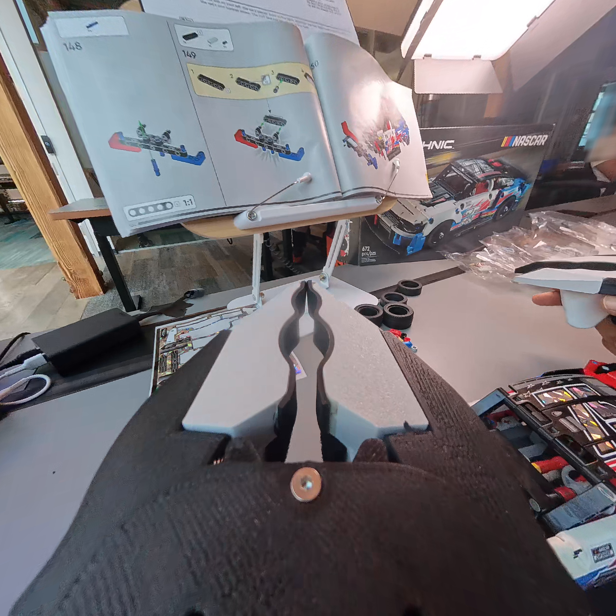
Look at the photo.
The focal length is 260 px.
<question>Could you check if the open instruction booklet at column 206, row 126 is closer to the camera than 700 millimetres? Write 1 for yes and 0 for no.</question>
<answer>1</answer>
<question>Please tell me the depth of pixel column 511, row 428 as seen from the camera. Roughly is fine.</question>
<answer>About 9 inches.</answer>
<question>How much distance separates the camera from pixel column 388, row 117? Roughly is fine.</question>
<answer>Depth: 16 inches.</answer>
